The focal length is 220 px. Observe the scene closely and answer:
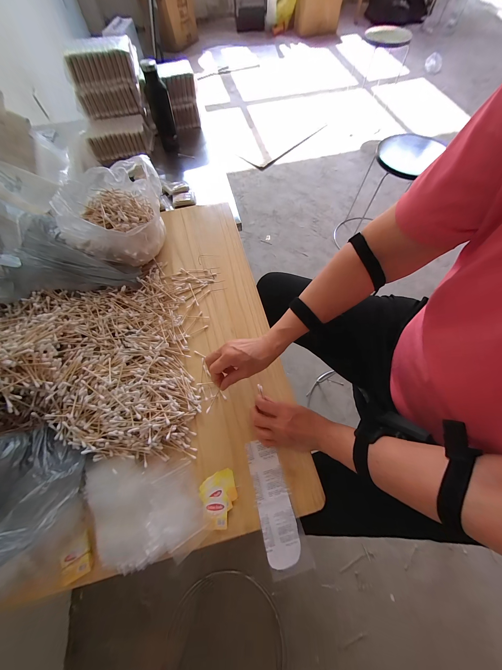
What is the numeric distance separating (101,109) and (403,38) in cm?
152.4

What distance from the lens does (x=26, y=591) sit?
29.7 cm

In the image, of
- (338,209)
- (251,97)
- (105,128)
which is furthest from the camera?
(251,97)

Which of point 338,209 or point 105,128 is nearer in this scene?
point 105,128

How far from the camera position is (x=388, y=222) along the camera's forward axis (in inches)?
10.98

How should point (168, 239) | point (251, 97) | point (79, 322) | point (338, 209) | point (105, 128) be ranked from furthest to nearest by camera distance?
point (251, 97), point (338, 209), point (105, 128), point (168, 239), point (79, 322)

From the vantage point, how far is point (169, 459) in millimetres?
376

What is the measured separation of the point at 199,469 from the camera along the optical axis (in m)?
0.376

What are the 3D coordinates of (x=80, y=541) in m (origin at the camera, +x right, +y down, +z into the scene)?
(-0.259, 0.313, 0.331)

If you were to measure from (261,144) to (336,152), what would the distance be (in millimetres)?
495

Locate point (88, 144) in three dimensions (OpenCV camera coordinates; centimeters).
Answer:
(-56.1, -65.8, 75.4)

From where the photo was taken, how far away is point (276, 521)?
0.346m

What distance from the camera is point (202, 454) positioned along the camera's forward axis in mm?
387

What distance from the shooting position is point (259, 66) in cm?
184.7

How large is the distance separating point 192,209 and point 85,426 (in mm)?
569

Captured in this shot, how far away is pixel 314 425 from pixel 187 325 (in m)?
0.325

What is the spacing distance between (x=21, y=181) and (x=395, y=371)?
1097 millimetres

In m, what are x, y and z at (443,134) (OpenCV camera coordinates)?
(1.226, -1.274, 1.390)

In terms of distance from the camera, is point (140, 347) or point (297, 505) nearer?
point (297, 505)

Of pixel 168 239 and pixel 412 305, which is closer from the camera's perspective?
pixel 412 305

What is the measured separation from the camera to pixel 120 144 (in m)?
0.764

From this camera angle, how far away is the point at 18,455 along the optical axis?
12.81 inches

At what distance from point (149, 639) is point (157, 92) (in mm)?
1638
